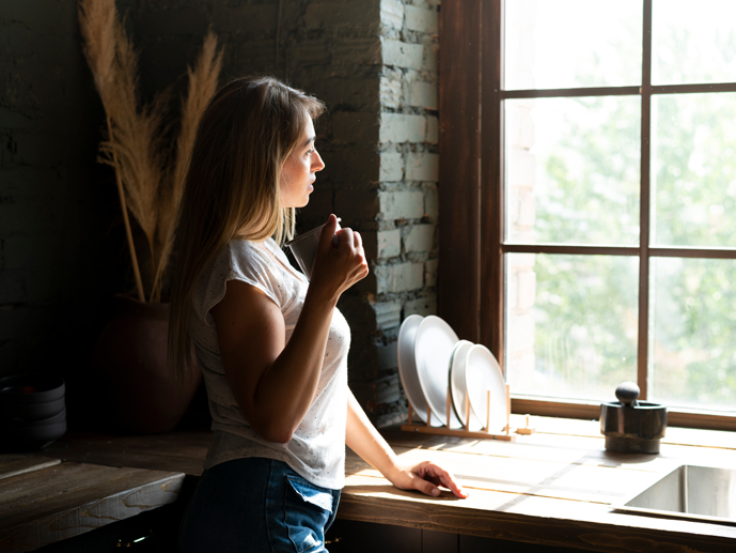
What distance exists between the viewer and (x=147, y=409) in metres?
2.24

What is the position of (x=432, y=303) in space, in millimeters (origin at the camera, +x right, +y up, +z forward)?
(198, -82, 2633)

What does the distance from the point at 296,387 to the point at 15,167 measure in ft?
4.32

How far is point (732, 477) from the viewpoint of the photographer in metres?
2.00

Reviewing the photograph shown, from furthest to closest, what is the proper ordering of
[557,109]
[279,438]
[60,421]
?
[557,109]
[60,421]
[279,438]

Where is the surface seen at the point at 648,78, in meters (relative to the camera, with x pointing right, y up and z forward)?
(0.79, 0.55, 2.39)

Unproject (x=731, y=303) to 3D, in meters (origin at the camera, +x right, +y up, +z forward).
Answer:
(0.99, -0.07, 2.33)

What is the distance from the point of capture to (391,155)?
93.7 inches

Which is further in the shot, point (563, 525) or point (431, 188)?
point (431, 188)

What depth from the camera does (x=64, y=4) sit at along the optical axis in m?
2.40

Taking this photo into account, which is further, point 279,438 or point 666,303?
point 666,303

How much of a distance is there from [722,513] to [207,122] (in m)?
1.49

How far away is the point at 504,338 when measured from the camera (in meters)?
2.60

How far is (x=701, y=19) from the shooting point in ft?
7.62

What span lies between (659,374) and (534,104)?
34.1 inches

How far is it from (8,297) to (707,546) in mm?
1765

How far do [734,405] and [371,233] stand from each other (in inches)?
43.5

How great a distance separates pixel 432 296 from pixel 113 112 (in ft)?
3.51

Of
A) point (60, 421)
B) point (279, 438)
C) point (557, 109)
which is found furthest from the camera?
point (557, 109)

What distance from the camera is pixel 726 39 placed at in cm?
231

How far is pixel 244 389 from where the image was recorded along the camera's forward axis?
135cm

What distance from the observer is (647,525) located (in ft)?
5.05

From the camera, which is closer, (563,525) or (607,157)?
(563,525)
